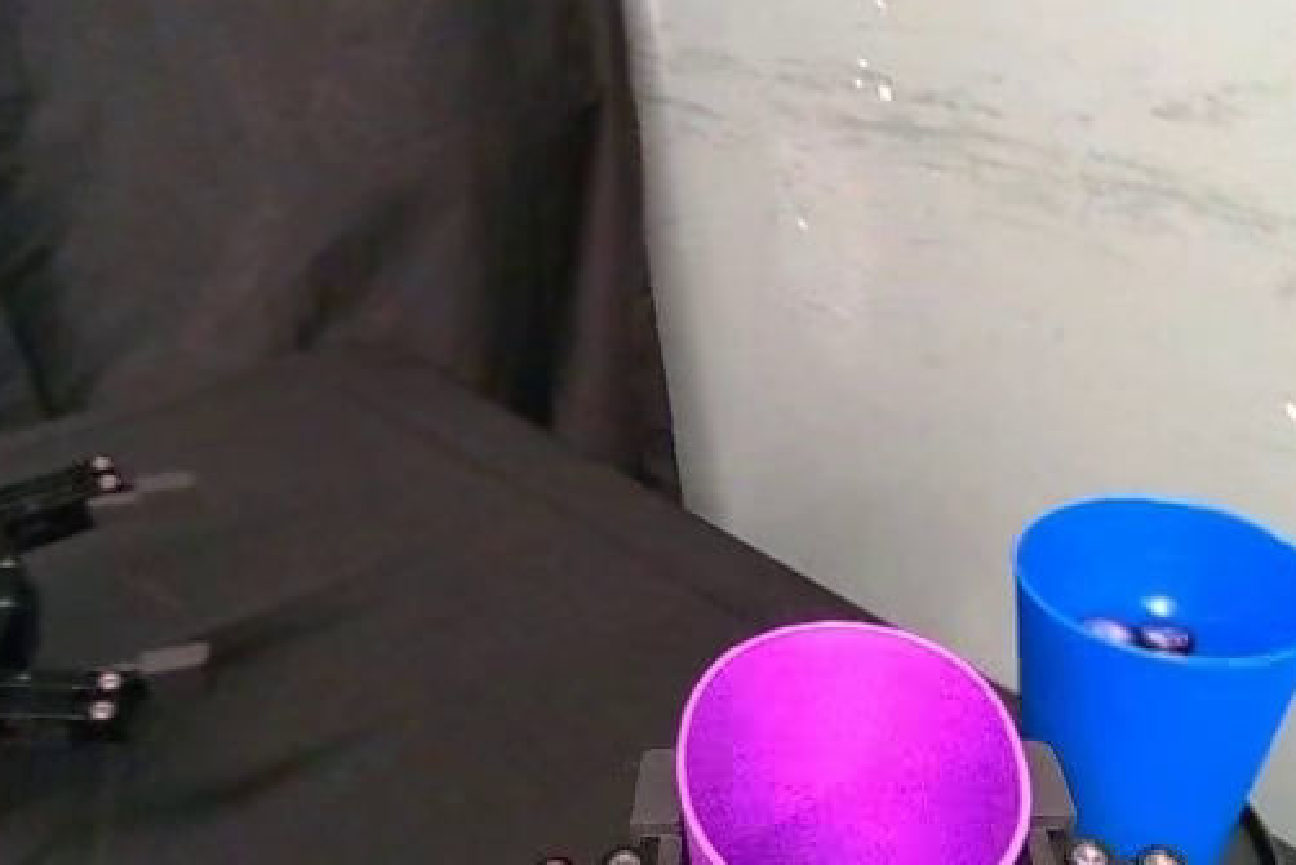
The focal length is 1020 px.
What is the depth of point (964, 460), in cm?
77.6
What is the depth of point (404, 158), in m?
0.778
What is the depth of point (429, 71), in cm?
76.4
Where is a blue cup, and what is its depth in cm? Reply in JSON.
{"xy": [1163, 737], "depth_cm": 19.2}
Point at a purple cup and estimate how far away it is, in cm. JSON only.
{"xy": [853, 763], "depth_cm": 17.4}
